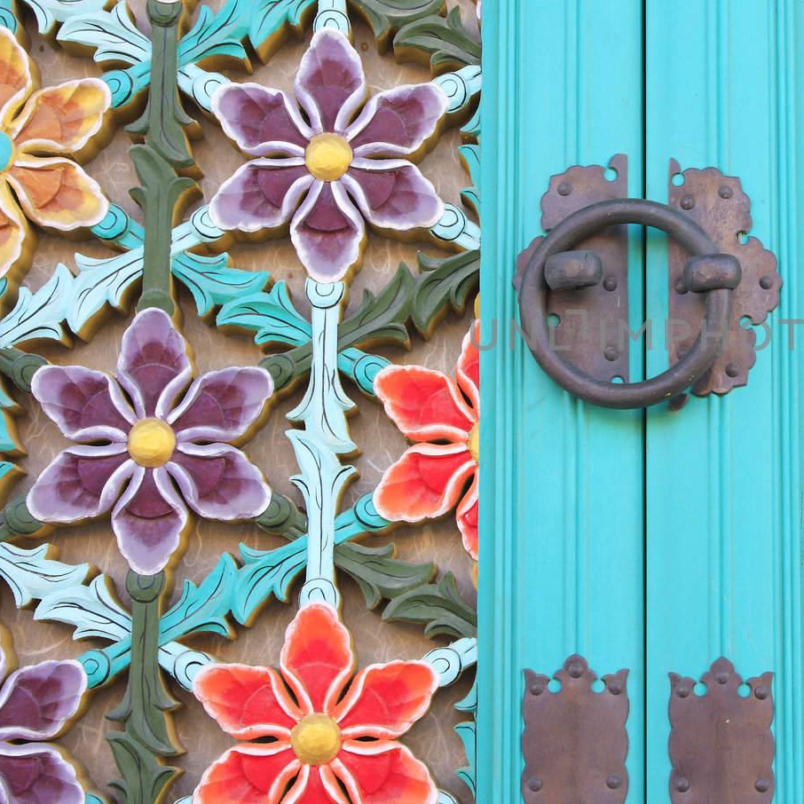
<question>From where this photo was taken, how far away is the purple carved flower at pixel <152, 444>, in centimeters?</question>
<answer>107.0 cm</answer>
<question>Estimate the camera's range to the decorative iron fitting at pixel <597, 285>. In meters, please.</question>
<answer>1.058 m</answer>
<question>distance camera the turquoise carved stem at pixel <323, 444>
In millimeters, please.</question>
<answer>1068 mm</answer>
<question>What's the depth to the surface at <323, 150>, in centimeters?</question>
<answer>109.2 cm</answer>
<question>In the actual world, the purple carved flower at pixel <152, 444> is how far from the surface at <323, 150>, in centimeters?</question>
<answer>18.8 cm</answer>
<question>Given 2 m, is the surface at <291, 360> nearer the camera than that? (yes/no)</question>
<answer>Yes</answer>
